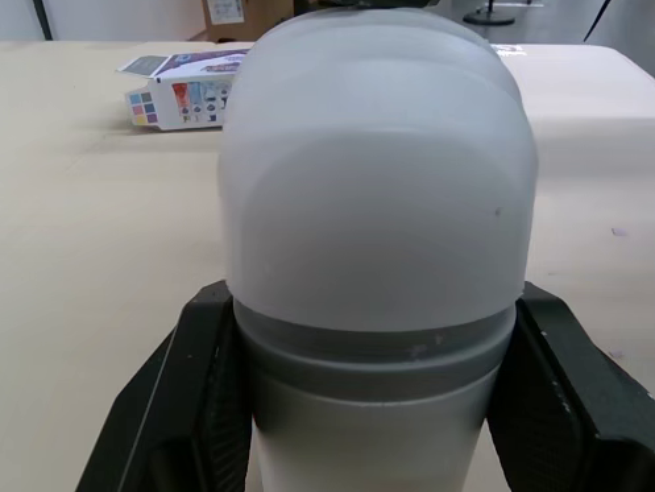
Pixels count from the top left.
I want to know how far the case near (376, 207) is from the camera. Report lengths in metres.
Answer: Somewhere near 0.060 m.
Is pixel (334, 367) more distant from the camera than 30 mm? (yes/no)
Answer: Yes.
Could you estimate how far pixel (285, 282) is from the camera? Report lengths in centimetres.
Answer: Maybe 6.4 cm.
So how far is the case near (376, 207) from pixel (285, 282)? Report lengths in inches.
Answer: Close to 0.6 in.
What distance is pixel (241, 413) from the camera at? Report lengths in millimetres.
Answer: Roughly 75 mm from the viewpoint.
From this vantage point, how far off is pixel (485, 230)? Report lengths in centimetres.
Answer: Around 6.3 cm.
